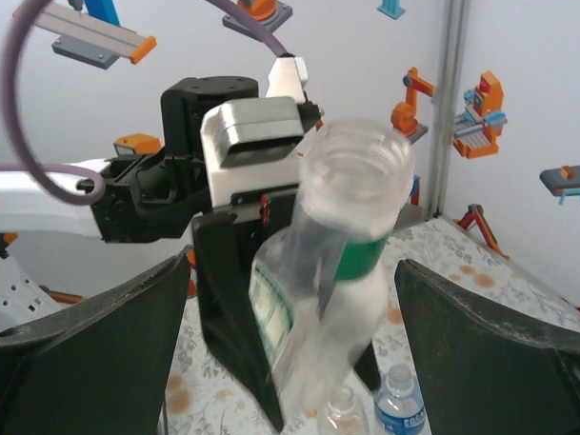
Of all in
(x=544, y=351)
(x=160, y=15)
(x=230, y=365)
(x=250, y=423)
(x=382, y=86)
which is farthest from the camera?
(x=382, y=86)

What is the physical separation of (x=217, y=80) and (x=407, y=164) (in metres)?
0.20

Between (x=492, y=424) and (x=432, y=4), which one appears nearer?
(x=492, y=424)

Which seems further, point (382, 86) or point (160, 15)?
point (382, 86)

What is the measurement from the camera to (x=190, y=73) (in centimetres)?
65.7

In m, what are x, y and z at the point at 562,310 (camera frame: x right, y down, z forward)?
(0.491, 0.168, 0.660)

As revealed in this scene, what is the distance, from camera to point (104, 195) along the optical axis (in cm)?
29.8

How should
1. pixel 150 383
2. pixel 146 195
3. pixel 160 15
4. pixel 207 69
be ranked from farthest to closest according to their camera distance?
pixel 207 69 → pixel 160 15 → pixel 146 195 → pixel 150 383

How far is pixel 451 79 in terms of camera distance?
0.81m

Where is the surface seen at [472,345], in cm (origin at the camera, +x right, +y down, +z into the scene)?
(4.2, 2.9, 8.4)

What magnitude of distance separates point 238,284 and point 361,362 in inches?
3.51

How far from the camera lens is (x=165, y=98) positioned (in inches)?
10.49

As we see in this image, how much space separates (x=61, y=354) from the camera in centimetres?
6.9

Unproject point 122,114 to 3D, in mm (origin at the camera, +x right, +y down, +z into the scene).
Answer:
(-292, -179, 653)

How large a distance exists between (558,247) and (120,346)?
81.2 centimetres

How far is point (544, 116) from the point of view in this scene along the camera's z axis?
64.9 centimetres

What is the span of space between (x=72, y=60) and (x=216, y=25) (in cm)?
23.6

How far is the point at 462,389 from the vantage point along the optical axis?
0.09 meters

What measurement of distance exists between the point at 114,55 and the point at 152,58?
58 millimetres

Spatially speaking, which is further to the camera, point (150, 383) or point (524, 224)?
point (524, 224)

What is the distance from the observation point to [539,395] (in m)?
0.06

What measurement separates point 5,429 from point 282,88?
7.39 inches

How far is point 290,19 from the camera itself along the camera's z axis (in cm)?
66.5
